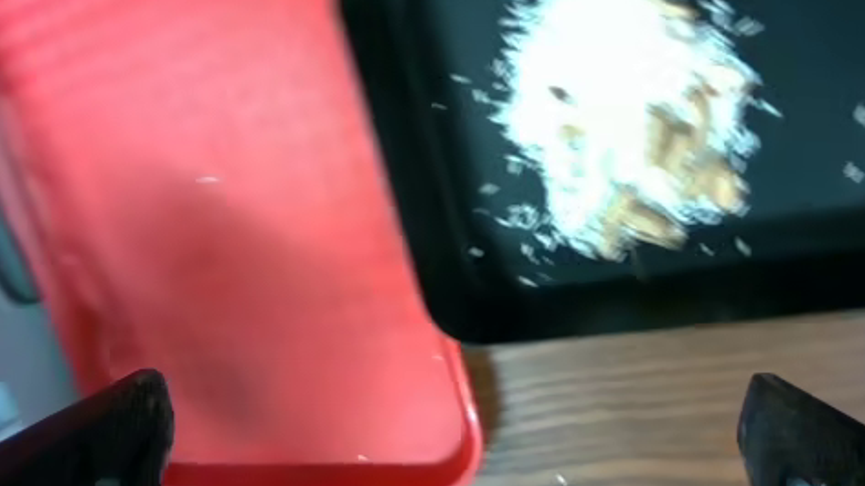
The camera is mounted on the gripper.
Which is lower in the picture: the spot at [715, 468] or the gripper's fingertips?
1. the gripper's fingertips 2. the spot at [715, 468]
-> 2. the spot at [715, 468]
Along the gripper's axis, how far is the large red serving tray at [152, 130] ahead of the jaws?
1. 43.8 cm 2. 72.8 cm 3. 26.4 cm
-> 3. 26.4 cm
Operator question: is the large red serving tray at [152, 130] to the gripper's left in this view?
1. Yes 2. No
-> 1. Yes
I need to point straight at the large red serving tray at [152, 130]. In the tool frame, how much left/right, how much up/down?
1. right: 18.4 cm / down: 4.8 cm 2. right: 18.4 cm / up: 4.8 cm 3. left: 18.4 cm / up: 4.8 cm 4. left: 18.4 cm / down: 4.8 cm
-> 4. left: 18.4 cm / down: 4.8 cm
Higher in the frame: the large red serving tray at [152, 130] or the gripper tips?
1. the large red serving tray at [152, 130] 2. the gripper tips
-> 1. the large red serving tray at [152, 130]
